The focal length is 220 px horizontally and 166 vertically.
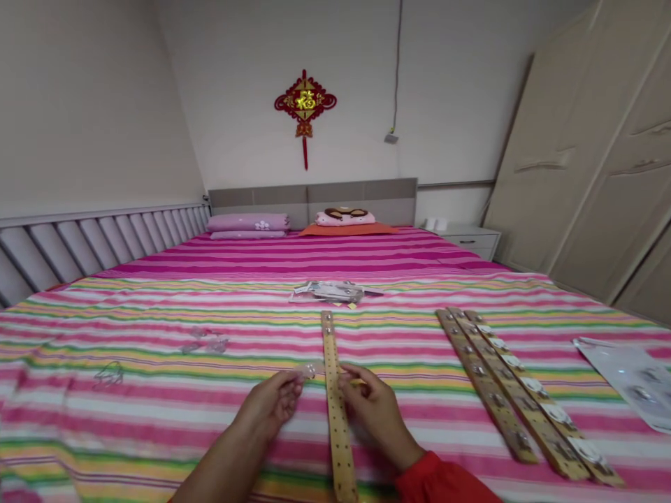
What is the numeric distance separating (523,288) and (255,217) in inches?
66.80

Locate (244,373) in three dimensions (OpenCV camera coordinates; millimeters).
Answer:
(-200, 358, 452)

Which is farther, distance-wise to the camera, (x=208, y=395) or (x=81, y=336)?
(x=81, y=336)

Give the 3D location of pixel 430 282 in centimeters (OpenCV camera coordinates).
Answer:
(36.5, 16.5, 95.1)

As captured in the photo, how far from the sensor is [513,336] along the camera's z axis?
24.84 inches

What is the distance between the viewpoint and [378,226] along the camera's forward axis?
1869 mm

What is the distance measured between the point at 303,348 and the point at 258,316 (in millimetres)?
213

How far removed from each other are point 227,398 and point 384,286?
2.154ft

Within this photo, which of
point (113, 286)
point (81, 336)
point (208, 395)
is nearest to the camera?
point (208, 395)

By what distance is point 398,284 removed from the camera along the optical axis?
3.008 feet

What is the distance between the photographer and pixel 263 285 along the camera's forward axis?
0.885m

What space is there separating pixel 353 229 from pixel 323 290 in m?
1.136

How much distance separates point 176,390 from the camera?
39.8 cm

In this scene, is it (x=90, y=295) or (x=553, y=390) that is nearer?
(x=553, y=390)

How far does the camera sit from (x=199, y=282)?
0.908 m

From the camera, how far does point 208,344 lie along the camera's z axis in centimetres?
52.3

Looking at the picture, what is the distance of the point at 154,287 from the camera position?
849mm

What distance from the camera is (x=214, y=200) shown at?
2.202 m

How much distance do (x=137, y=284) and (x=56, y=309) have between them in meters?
0.276

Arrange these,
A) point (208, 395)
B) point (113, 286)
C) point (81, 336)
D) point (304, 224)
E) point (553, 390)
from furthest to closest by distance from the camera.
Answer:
point (304, 224) > point (113, 286) > point (81, 336) > point (553, 390) > point (208, 395)

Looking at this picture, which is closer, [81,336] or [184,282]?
[81,336]

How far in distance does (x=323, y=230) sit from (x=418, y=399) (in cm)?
152.0

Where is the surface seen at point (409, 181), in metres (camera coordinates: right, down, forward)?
(0.673, -0.870, 2.239)
